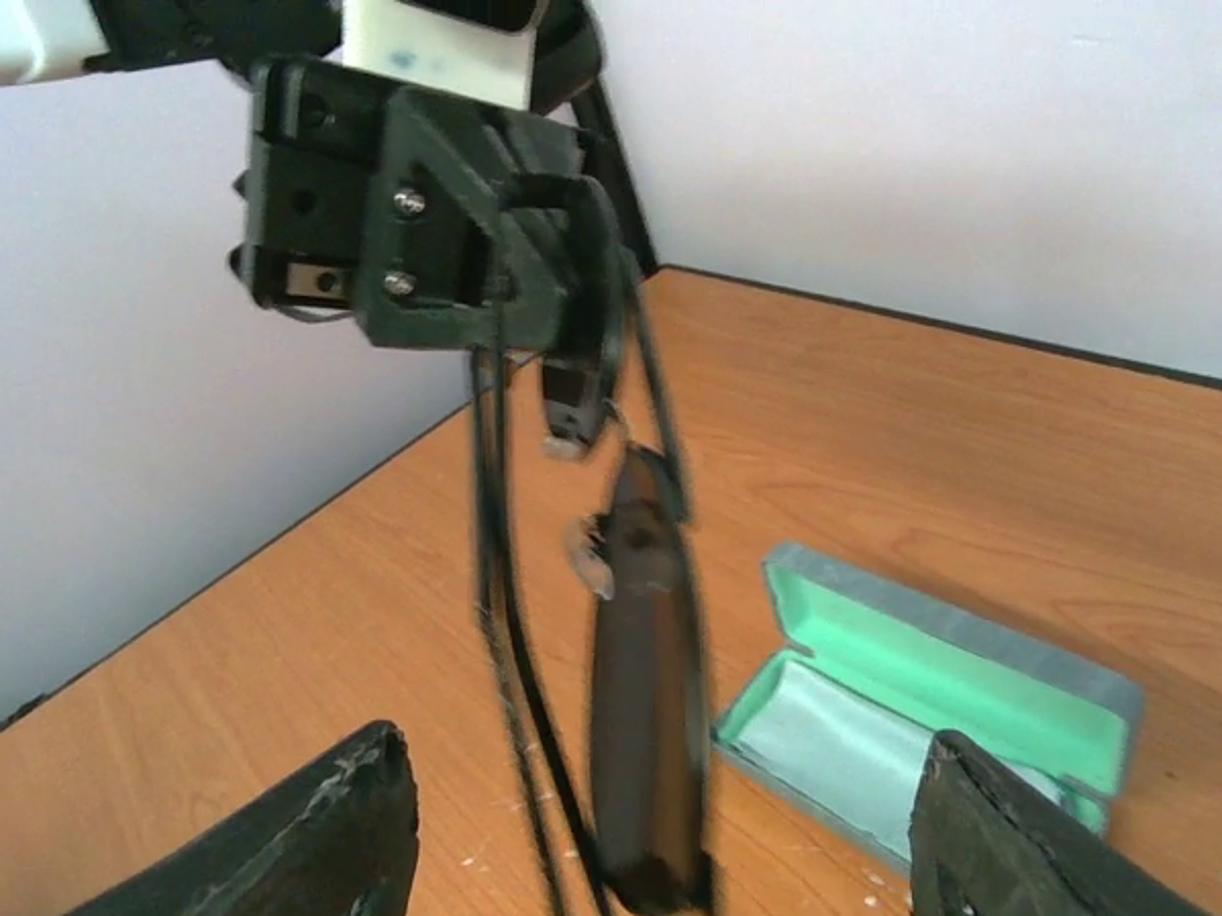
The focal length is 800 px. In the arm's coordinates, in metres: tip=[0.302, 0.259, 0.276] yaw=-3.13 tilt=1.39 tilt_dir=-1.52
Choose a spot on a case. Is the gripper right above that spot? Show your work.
Case: at (882, 668)
Going straight down, the gripper lands at: (664, 757)
Offset right in the image ≈ 0.047 m
Offset up in the image ≈ 0.182 m
Image right, in the arm's axes = (cos(yaw), sin(yaw)) = (cos(-3.13), sin(-3.13)) = (-1.000, -0.012)
Image up, in the arm's axes = (-sin(yaw), cos(yaw)) = (0.012, -1.000)
Move = offset right * image right + offset up * image up = 0.047 * (-1.000, -0.012) + 0.182 * (0.012, -1.000) = (-0.045, -0.183) m
Target = tip + move = (0.302, 0.259) + (-0.045, -0.183) = (0.257, 0.076) m
Distance to move = sqrt((-0.045)^2 + (-0.183)^2) = 0.188 m
Lined up (within 0.02 m)? 0.188 >= 0.02, so no
